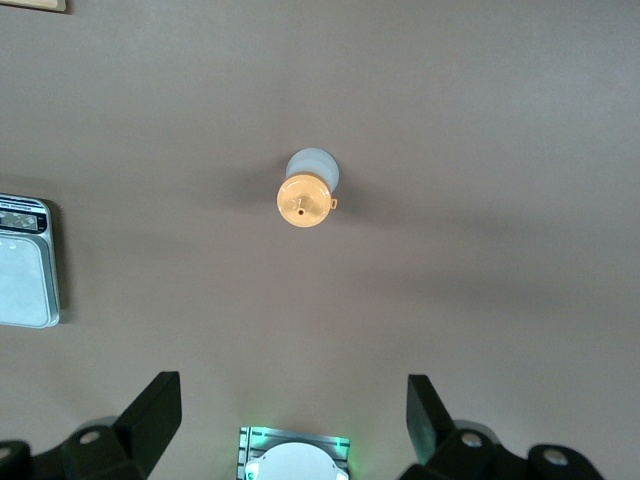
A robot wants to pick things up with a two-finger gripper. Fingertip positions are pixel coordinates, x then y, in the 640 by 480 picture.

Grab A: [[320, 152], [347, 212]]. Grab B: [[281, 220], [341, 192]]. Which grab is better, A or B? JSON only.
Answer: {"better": "B", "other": "slips"}

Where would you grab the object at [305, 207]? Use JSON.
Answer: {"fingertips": [[269, 186], [345, 208]]}

